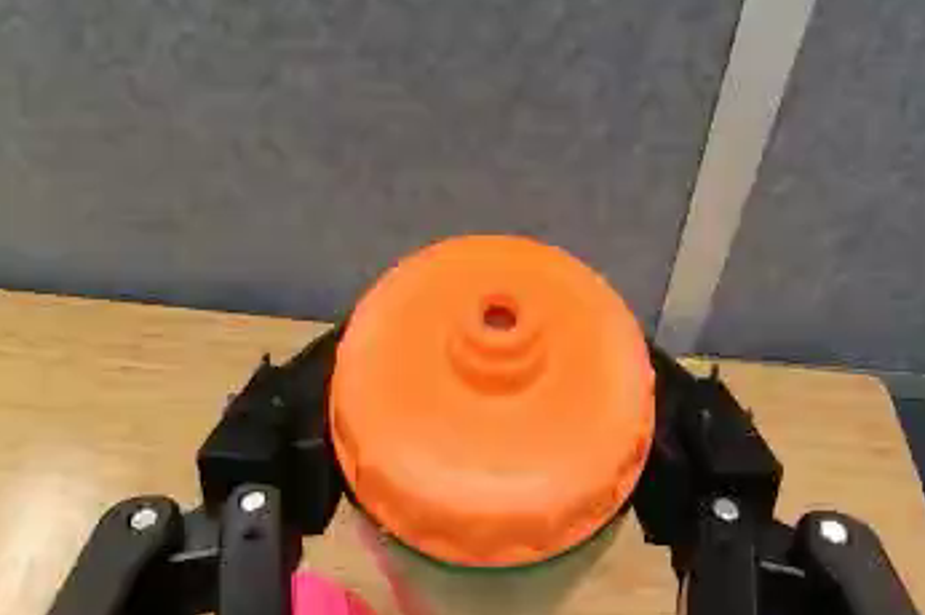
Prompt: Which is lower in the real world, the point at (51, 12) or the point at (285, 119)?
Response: The point at (285, 119)

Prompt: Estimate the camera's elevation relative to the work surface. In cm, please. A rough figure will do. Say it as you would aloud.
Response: Fifty centimetres

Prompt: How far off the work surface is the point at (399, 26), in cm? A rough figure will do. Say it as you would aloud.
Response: Thirty centimetres

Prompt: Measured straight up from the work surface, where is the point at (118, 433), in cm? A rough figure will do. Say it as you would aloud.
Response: Zero centimetres

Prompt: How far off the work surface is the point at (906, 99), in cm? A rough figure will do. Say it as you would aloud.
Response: Twenty-six centimetres

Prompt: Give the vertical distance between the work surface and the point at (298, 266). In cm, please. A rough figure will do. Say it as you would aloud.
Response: Five centimetres

